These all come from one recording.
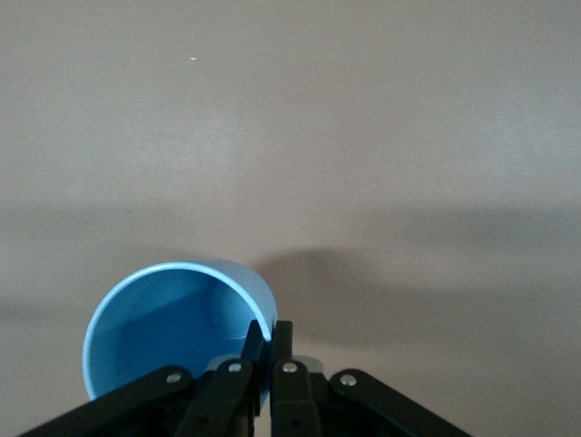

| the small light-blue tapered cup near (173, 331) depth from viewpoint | 0.196 meters |
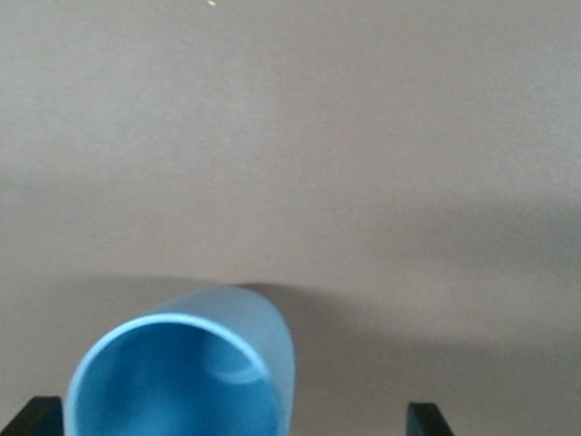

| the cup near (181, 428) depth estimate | 0.263 meters |
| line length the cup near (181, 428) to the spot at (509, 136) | 0.204 meters |
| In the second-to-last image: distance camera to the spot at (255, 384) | 0.129 meters |
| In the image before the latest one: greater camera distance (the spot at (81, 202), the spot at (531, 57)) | The spot at (81, 202) |
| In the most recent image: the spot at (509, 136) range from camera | 0.282 meters |
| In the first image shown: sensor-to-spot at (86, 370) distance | 0.139 meters |
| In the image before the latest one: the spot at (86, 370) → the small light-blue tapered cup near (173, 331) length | 0.059 meters |
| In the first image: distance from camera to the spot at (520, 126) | 0.253 meters |
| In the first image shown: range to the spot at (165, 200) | 0.285 meters |
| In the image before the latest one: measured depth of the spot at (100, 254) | 0.296 meters |
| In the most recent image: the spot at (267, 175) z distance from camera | 0.294 meters |
